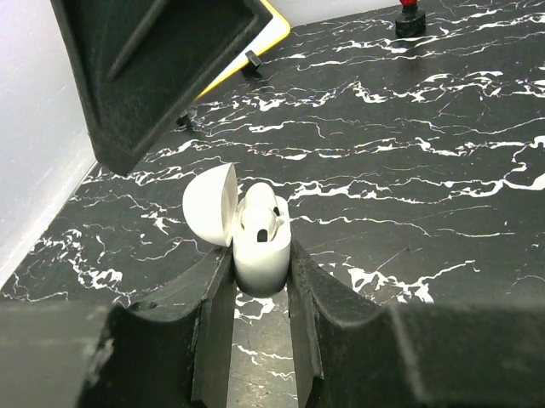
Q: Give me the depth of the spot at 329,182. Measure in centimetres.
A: I'd say 36 centimetres.
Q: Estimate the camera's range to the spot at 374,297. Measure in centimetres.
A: It's about 26 centimetres away.
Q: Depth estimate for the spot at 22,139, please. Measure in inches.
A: Approximately 20 inches.
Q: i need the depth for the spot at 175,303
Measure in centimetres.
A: I'd say 8 centimetres.
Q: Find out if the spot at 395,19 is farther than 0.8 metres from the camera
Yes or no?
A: No.
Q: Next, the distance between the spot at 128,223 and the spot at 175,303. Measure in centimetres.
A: I'd say 39 centimetres.
